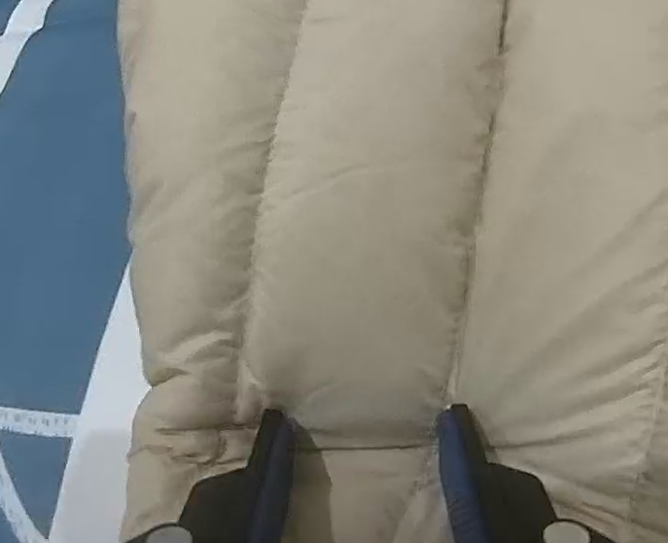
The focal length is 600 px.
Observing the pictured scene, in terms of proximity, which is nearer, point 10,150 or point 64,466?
point 64,466

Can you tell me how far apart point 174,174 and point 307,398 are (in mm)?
51

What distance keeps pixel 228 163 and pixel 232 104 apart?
0.012 metres

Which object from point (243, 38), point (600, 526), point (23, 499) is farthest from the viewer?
point (23, 499)

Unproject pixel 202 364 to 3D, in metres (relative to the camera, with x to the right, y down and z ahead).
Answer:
(-0.025, 0.018, 0.111)

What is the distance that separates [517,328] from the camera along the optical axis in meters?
0.111

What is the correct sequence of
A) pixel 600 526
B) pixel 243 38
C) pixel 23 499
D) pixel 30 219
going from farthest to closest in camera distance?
pixel 30 219
pixel 23 499
pixel 243 38
pixel 600 526

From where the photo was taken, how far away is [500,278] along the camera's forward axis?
0.115m

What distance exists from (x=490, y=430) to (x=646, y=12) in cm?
10.3

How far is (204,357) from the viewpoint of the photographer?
111 mm

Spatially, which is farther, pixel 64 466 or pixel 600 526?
pixel 64 466

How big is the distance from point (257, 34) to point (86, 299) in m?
0.095

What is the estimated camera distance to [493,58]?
0.125 m

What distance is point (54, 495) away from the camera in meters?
0.144

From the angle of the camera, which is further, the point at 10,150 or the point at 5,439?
the point at 10,150

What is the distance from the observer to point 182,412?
4.36 inches

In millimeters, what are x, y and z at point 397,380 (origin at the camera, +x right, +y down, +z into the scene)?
(12, 21, 113)

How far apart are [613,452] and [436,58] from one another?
0.086 meters

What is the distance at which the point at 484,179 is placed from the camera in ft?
0.397

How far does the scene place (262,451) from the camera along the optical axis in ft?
0.335

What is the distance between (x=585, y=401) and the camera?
0.103 m

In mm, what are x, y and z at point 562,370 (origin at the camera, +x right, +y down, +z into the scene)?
(43, 19, 106)
